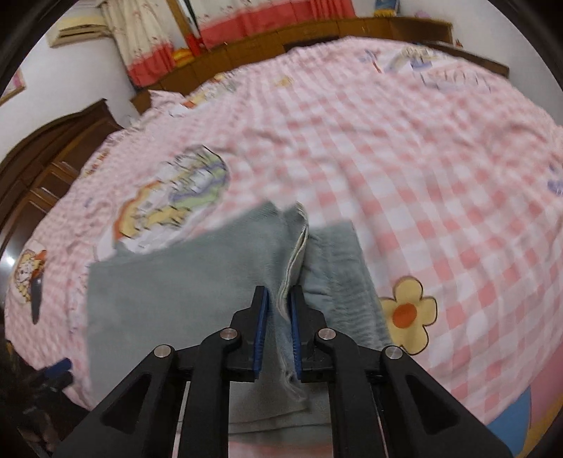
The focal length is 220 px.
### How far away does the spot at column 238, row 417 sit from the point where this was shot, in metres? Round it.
It's roughly 0.10 metres from the lens.

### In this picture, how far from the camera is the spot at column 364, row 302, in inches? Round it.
About 4 inches.

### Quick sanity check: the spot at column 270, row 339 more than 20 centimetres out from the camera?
No

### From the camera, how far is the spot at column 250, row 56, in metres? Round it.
The spot at column 250, row 56 sits about 1.55 metres away.

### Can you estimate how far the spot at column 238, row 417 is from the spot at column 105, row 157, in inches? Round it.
It comes to 41 inches.

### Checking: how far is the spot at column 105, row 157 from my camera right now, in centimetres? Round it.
Estimated at 67 centimetres.

